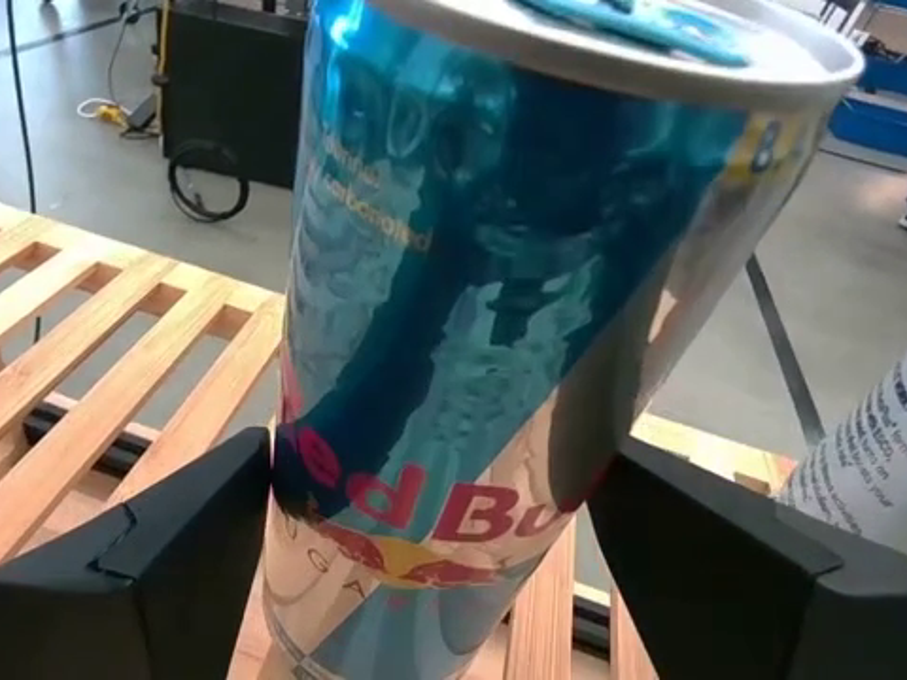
Operator: Which way and how far, on each of its three axes, should the hand travel to reach the blue canned beverage located at (558, 144)?
Robot: Right: 0.5 cm, then up: 5.3 cm, then back: 4.0 cm
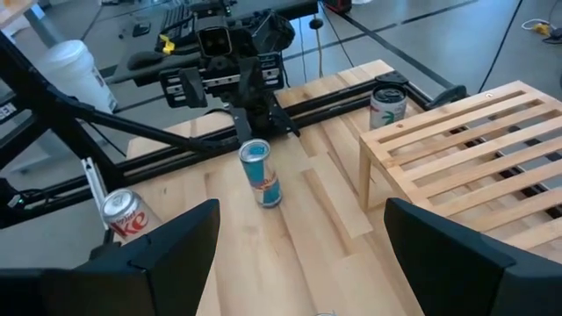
Operator: Which way and how far, on each of its three axes, should the hand travel to reach the silver can located at (129, 216)?
Robot: Left: 25.1 cm, then down: 18.9 cm, then forward: 29.7 cm
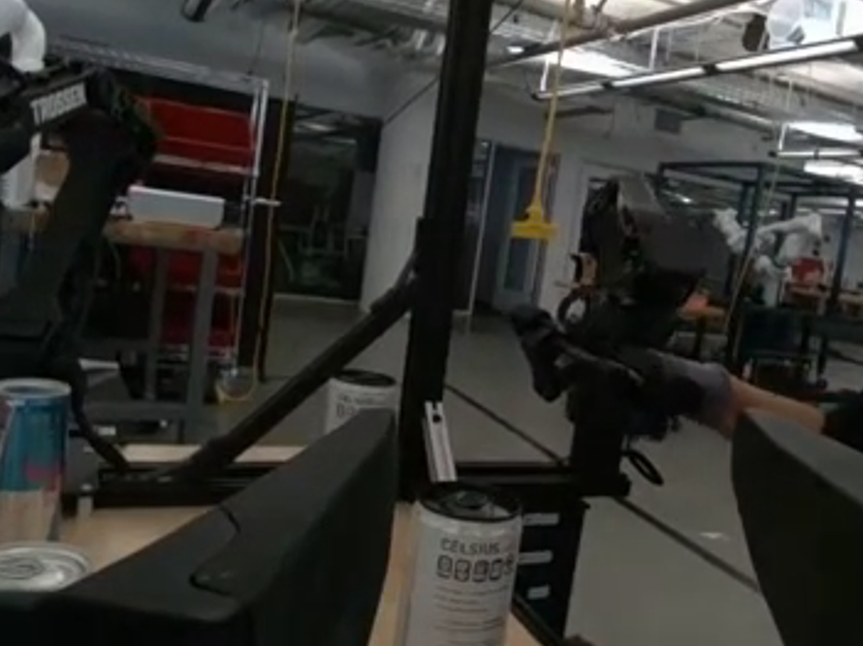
Operator: Which way and how far, on each of its three axes, should the hand travel to reach the can located at (465, 519)?
Robot: Left: 3.1 cm, then down: 17.1 cm, then forward: 23.5 cm
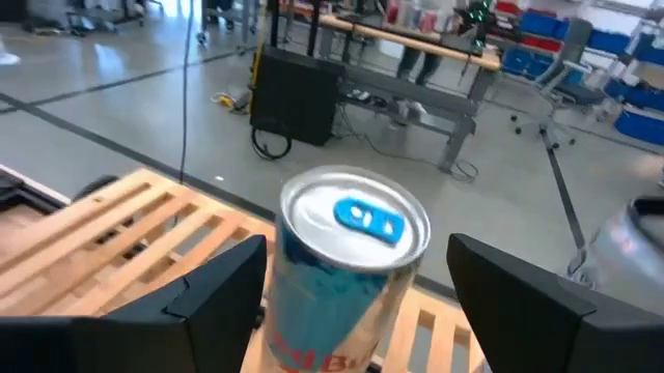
Operator: Which way and how far, on each of its three axes, should the hand travel to reach the blue canned beverage located at (354, 231)?
Robot: Left: 0.2 cm, then up: 0.3 cm, then forward: 0.4 cm
